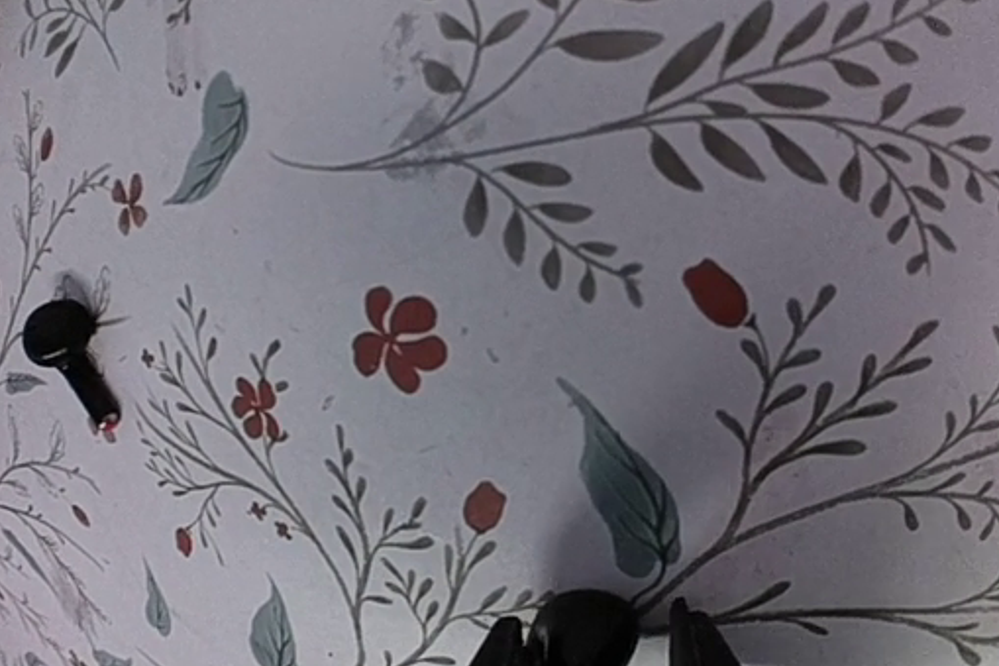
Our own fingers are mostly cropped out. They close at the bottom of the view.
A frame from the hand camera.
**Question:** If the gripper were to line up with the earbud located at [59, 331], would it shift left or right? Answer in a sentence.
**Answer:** From the hand's current position, the earbud located at [59, 331] is to the left.

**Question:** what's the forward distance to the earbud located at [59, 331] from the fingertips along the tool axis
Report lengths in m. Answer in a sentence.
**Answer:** The forward offset of the earbud located at [59, 331] from the gripper's fingertips along the tool axis is 0.038 m.

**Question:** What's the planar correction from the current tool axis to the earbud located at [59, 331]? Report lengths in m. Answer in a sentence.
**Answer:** In the tool frame, pointing the fingers straight at the earbud located at [59, 331] calls for a shift of 0.116 m to the left and 0.033 m up.

